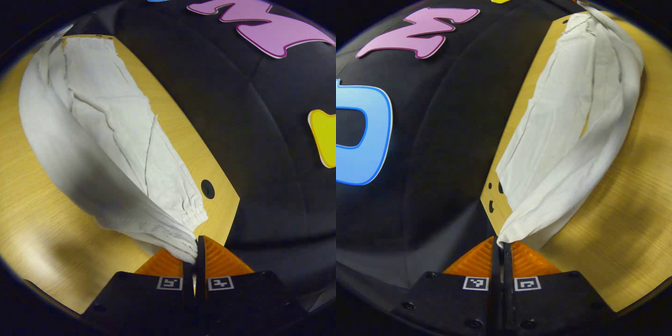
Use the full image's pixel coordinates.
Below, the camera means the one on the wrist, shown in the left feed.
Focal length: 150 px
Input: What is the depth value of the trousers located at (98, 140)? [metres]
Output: about 0.234m
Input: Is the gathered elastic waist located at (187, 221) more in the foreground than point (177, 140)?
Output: yes
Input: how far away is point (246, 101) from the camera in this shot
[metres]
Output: about 0.312m
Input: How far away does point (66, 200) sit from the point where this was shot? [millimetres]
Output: about 165mm
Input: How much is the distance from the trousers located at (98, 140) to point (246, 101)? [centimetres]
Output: about 35.8cm
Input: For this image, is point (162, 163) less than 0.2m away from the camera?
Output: no
